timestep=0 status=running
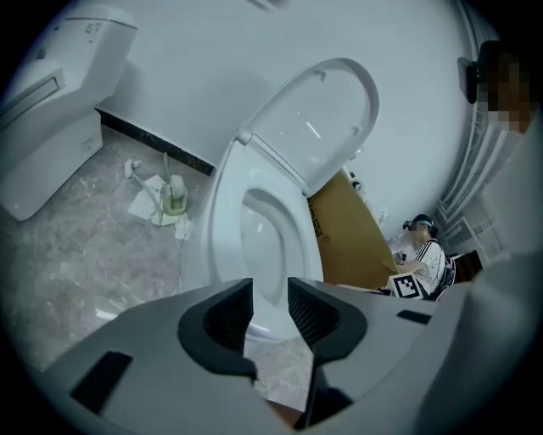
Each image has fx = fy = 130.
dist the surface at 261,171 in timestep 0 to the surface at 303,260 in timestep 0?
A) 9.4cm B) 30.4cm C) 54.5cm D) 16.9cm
B
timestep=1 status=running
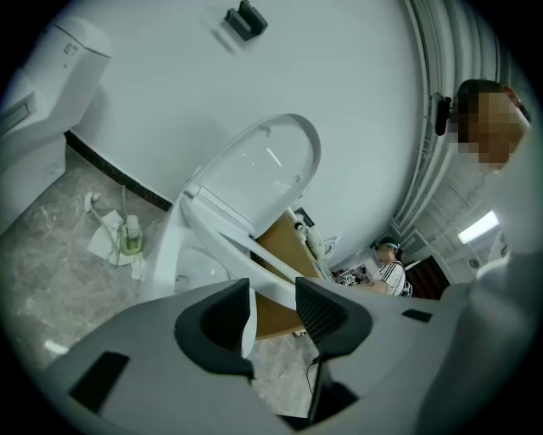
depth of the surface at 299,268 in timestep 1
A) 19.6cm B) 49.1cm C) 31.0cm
B
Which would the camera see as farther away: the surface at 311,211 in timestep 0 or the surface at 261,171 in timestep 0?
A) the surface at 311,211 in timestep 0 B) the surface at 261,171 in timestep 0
A
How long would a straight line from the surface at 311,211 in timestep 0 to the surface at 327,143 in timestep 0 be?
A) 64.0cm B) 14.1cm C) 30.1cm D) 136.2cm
C
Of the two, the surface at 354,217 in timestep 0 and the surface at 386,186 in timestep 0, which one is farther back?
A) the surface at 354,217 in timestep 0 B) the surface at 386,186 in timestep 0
B
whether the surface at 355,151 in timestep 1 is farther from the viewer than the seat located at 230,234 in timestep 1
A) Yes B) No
A
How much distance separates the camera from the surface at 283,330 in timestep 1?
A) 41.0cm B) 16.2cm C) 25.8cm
A
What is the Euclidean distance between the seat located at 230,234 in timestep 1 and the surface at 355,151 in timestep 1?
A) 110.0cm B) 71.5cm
A
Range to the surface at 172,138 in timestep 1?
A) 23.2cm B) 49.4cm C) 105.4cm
B
